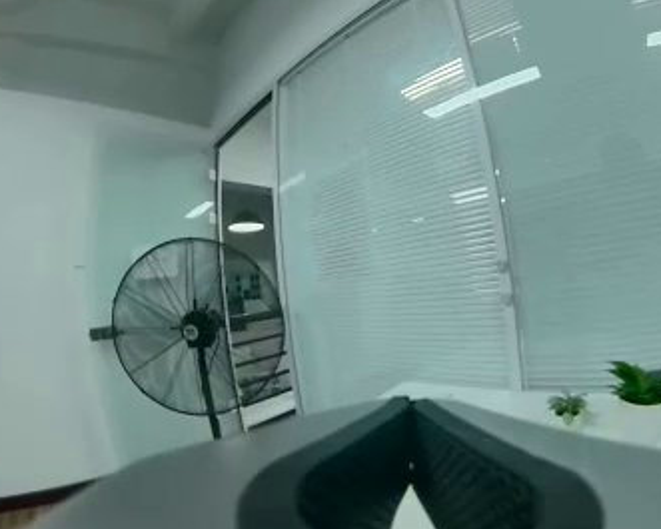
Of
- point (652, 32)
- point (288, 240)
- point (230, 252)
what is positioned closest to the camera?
point (652, 32)

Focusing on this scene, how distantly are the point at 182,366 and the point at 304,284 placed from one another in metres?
0.672

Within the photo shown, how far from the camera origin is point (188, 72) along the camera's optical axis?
226.1 cm

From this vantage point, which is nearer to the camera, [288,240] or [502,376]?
[502,376]

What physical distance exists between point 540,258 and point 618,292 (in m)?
0.227

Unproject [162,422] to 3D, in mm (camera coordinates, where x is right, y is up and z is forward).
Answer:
(-1148, -1023, 1874)

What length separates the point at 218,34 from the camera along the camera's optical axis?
93.68 inches

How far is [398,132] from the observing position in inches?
40.80

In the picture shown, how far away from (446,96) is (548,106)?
35.3 centimetres

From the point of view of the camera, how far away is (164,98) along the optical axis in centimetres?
212.2

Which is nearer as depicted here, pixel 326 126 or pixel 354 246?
pixel 354 246

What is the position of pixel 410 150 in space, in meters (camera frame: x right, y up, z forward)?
(0.270, 0.407, 0.997)

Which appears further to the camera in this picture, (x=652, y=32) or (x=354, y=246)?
(x=354, y=246)

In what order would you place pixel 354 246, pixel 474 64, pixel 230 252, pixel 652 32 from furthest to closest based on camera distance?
pixel 230 252, pixel 354 246, pixel 474 64, pixel 652 32

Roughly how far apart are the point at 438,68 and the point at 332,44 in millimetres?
699

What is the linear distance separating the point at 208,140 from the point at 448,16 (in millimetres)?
2027

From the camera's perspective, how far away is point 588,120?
1.809ft

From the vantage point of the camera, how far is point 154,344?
1.300 metres

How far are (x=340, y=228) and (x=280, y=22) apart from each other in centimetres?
150.8

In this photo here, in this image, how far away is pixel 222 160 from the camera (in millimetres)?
2381

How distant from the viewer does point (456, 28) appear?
32.30 inches

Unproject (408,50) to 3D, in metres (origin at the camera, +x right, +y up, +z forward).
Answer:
(0.261, 0.840, 0.994)

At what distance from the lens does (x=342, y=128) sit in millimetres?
1258
